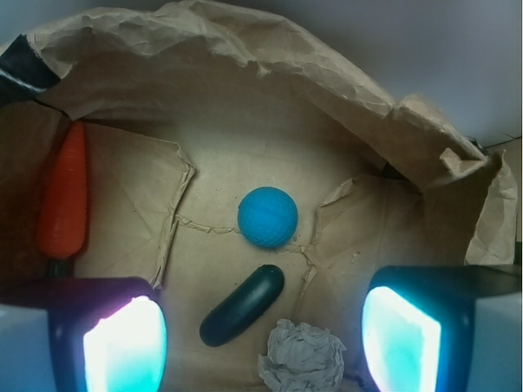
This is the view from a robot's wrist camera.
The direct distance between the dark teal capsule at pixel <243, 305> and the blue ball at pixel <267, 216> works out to 7 centimeters.
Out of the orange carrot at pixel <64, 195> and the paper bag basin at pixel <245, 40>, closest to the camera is the paper bag basin.
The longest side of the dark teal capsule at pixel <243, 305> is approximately 8 centimeters.
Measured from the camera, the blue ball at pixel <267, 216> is 17 centimeters away.
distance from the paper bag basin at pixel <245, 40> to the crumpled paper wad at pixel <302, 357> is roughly 17 centimeters
